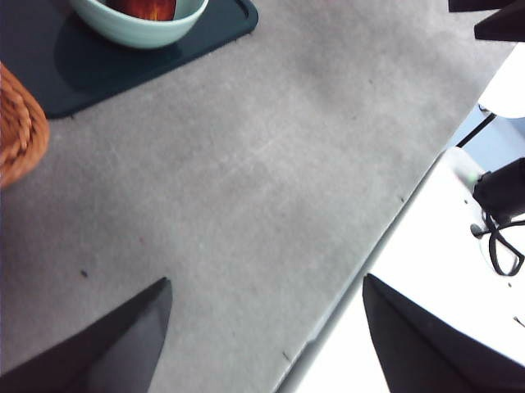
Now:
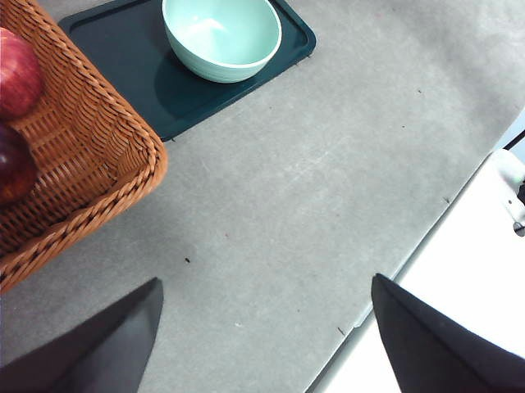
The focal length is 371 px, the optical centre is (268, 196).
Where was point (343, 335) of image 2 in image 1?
[288, 361]
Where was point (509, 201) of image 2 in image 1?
[465, 201]
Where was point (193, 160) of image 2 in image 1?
[98, 144]
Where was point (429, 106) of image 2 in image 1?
[381, 98]
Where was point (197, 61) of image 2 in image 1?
[104, 17]
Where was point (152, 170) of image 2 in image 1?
[23, 147]
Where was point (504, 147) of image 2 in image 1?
[457, 145]
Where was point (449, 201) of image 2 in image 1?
[403, 200]
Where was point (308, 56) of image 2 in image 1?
[250, 33]
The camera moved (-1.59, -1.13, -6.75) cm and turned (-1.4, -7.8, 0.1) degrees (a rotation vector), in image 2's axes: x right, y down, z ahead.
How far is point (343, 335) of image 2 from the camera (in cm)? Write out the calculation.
Same point in image 1: (288, 361)
Lens distortion: small
Corrected for the turn = (288, 361) rotated by (1.4, 7.8, -0.1) degrees = (339, 353)
Parallax in y = 353 - 335 = 18 px
Pixels from centre = 353 - 196 = 157 px
Depth = (focal length × move down - pixels from centre × move ahead) / parallax = (371 × (-1.13) - 157 × (-6.75)) / 18 = (-419.23 - (-1059.75)) / 18 = 640.52 / 18 = 35.6 cm
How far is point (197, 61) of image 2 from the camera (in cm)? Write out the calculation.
Same point in image 1: (104, 17)
Lens distortion: small
Corrected for the turn = (104, 17) rotated by (1.4, 7.8, -0.1) degrees = (159, 15)
Parallax in y = 15 - 61 = -46 px
Pixels from centre = 15 - 196 = -181 px
Depth = (focal length × move down - pixels from centre × move ahead) / parallax = (371 × (-1.13) - (-181) × (-6.75)) / (-46) = (-419.23 - 1221.75) / (-46) = -1640.98 / (-46) = 35.7 cm
